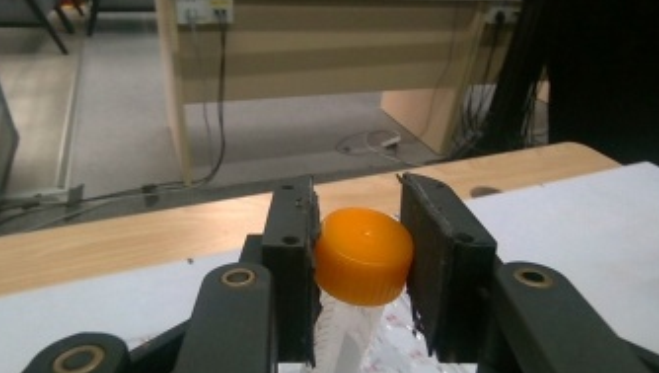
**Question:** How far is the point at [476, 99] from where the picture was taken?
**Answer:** 185.5 centimeters

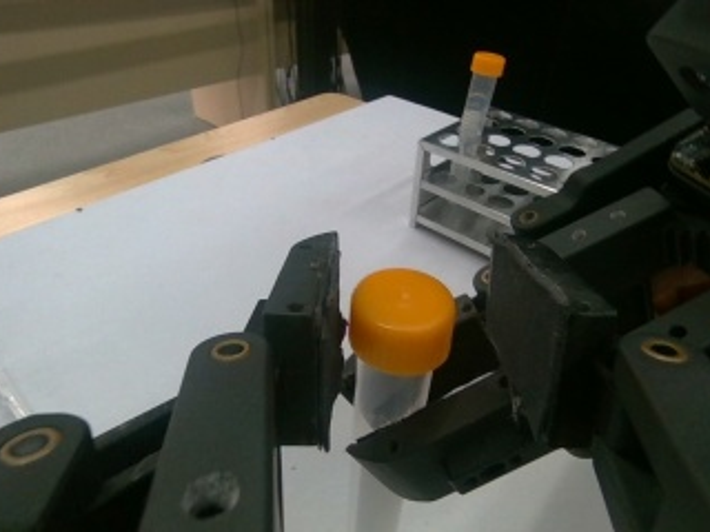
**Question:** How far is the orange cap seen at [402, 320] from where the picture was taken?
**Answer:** 9.2 centimeters

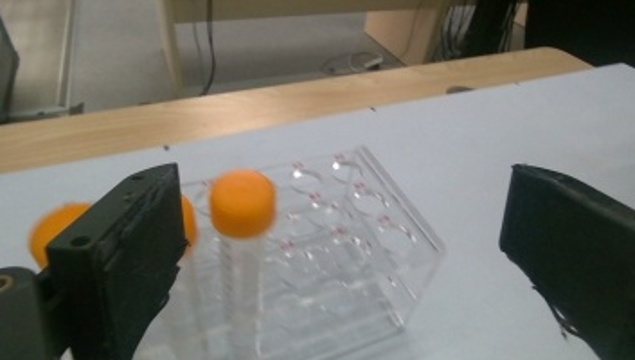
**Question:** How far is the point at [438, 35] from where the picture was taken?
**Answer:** 176.2 centimeters

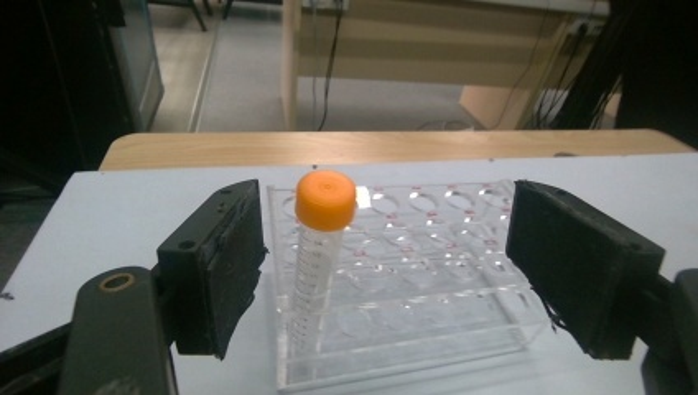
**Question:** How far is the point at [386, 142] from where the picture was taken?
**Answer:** 44.3 centimeters

